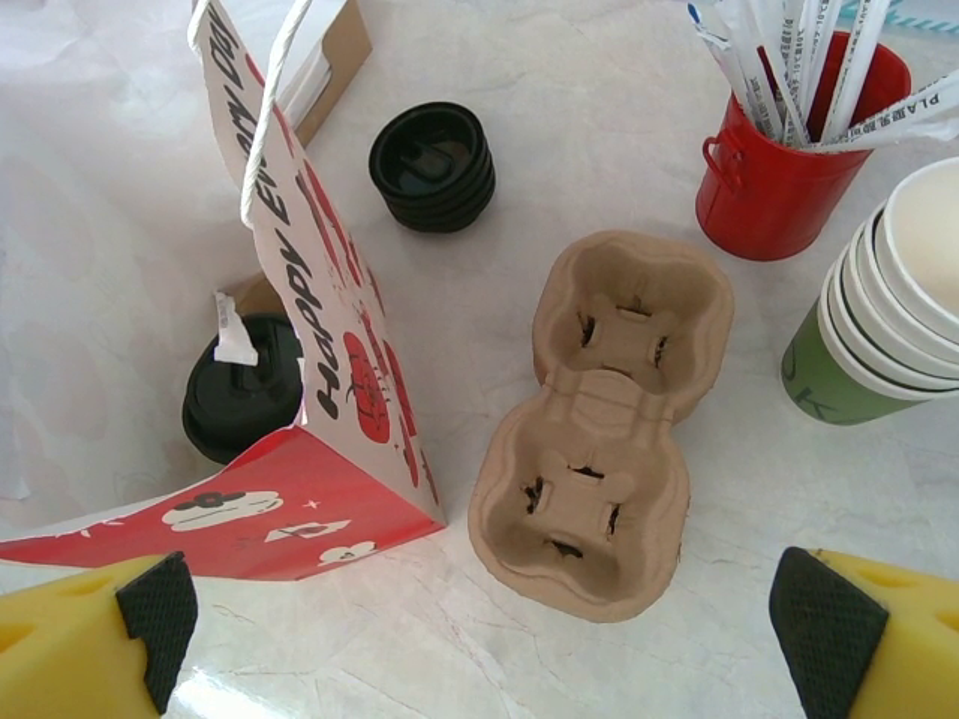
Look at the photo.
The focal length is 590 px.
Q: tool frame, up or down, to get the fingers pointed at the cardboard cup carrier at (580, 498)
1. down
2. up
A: 1.
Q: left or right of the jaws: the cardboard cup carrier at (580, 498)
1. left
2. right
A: 2.
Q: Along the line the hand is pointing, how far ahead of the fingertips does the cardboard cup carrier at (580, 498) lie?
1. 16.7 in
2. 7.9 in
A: 2.
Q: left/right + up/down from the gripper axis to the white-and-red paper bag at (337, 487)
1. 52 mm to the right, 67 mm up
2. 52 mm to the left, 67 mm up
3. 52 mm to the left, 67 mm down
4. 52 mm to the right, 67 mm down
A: 3.
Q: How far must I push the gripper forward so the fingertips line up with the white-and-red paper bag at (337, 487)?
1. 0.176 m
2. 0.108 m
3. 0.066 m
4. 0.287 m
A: 2.
